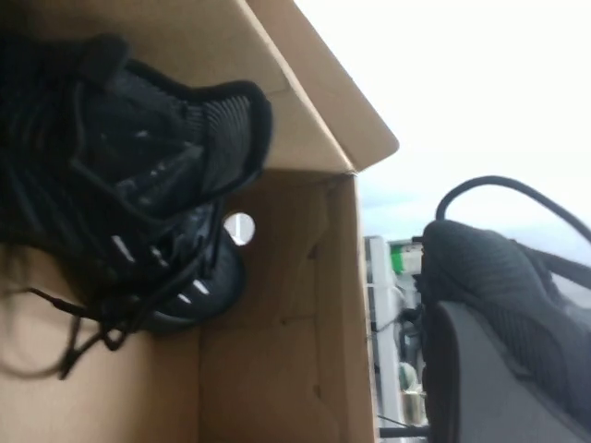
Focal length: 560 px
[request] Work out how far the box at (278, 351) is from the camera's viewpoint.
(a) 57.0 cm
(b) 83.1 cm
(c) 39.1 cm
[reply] c
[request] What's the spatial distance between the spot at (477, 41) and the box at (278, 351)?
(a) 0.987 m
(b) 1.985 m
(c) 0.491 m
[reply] c
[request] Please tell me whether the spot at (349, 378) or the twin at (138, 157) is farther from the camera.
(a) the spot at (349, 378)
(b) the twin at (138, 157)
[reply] a
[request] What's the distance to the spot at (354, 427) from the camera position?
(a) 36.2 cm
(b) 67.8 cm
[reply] a
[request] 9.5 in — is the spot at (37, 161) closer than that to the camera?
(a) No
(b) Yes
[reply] b
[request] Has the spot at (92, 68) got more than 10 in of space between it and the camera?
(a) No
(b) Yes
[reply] a
